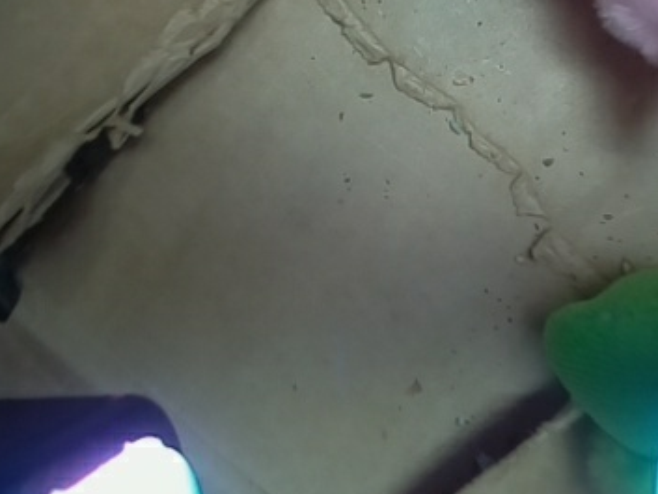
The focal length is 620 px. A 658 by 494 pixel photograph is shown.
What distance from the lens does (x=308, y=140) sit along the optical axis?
0.132 meters

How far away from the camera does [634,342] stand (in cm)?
9.8

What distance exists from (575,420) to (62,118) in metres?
0.124

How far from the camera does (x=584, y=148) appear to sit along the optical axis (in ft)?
0.416

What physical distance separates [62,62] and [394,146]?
0.072m

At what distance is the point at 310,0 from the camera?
12.7 centimetres

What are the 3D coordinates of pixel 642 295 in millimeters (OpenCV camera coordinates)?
(53, 9, 100)

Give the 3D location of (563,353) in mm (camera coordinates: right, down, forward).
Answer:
(42, 20, 109)

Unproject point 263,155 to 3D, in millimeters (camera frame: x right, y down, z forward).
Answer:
(-14, -19, 133)

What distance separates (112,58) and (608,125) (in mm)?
106

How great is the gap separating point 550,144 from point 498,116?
0.013 m

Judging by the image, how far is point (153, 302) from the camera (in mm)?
138

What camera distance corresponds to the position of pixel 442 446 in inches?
5.60

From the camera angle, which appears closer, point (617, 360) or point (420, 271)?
point (617, 360)

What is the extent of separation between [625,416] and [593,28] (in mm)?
78

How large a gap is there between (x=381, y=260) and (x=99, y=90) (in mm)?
70

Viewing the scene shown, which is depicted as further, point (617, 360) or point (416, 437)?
point (416, 437)

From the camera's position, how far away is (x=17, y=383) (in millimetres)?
146

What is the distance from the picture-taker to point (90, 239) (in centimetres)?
13.7

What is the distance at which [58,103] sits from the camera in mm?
132

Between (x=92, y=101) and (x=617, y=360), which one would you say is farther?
(x=92, y=101)
